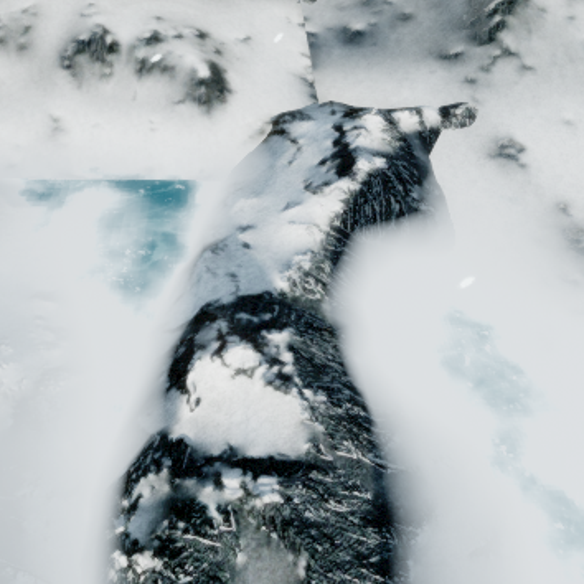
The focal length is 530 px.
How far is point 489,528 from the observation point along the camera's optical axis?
2.42 meters

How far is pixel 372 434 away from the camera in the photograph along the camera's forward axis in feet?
7.91

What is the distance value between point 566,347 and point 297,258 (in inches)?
60.8

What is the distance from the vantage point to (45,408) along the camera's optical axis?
2.44 meters

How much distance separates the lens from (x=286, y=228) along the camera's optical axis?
308 centimetres

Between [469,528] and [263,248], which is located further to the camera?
[263,248]

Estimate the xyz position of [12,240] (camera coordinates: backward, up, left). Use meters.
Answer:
(-3.02, 0.32, 1.69)

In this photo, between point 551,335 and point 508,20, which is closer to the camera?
point 551,335

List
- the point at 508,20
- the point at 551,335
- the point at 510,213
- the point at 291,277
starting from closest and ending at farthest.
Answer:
the point at 291,277 < the point at 551,335 < the point at 510,213 < the point at 508,20

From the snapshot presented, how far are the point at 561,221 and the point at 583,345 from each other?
85cm

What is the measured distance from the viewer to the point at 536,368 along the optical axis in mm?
3019

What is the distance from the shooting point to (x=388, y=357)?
2.96 m

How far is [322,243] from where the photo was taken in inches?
120

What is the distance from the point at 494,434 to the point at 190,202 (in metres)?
2.28

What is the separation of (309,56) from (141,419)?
3434 millimetres

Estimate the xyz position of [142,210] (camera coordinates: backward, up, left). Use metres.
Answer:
(-3.56, 0.58, 1.05)

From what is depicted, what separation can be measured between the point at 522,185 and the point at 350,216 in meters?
1.36

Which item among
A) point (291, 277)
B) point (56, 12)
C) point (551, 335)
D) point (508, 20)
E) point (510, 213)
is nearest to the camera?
point (291, 277)

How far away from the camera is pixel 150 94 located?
3.75m

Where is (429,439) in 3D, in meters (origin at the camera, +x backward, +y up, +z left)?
(-2.61, -0.65, -0.61)

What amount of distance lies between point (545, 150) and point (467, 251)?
1136mm

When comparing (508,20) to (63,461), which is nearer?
(63,461)

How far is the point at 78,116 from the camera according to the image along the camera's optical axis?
362 cm
